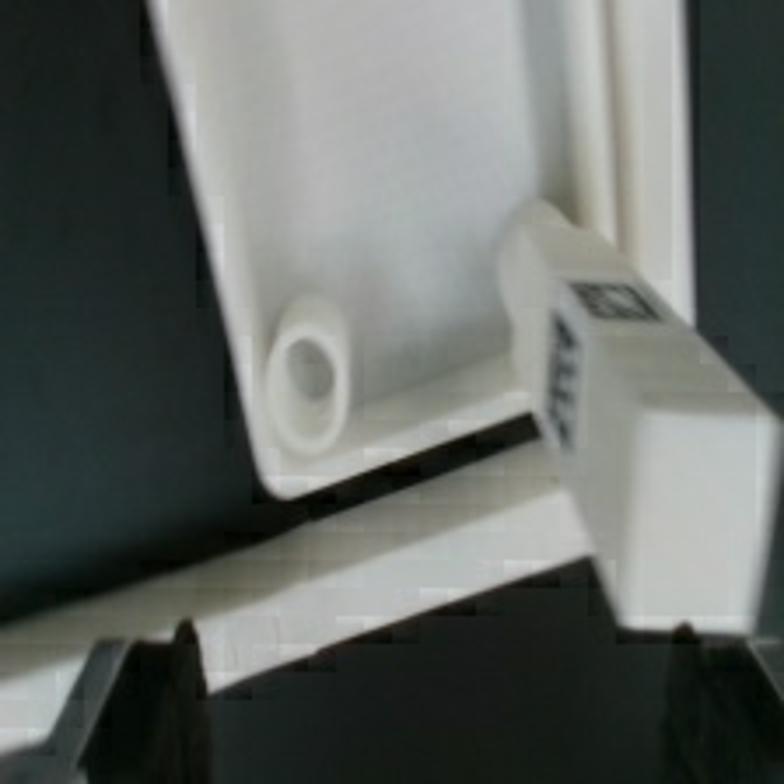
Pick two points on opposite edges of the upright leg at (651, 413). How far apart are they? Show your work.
Actual size ≈ 5.4 cm
Opposite edges: (553, 453), (738, 379)
Apparent size = √((738 - 553)² + (453 - 379)²) = 199 px
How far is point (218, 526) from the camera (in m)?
0.267
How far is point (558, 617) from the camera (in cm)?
28.6
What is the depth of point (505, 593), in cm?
28.2
